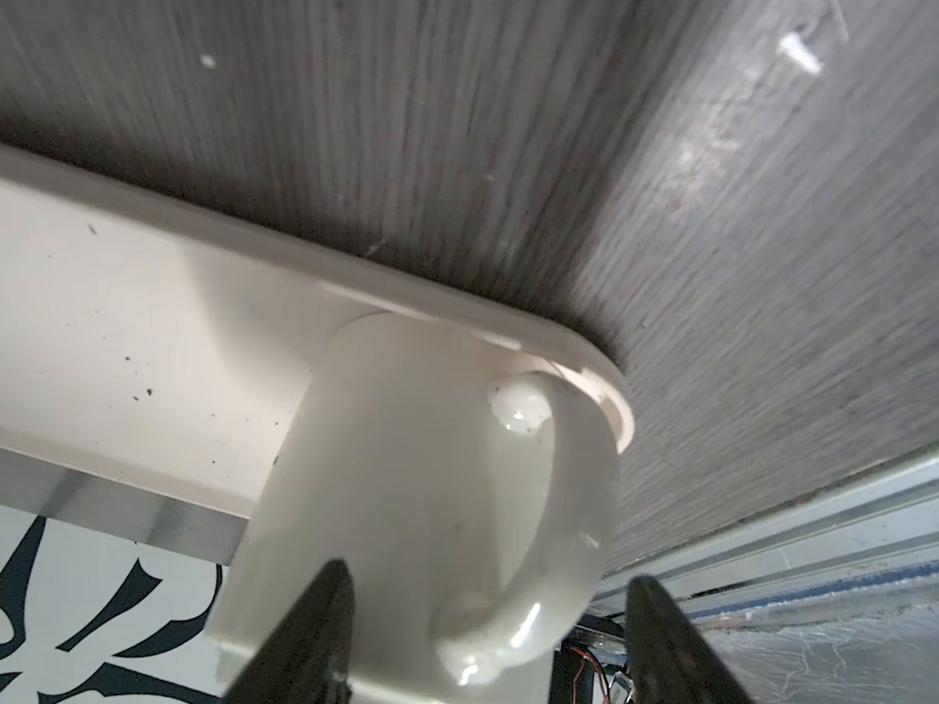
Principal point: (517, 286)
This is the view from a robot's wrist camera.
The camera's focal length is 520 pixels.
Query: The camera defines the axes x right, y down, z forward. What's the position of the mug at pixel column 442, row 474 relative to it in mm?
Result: (-10, 35, 115)
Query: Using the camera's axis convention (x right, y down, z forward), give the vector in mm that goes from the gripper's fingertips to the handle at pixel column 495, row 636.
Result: (2, 6, 0)
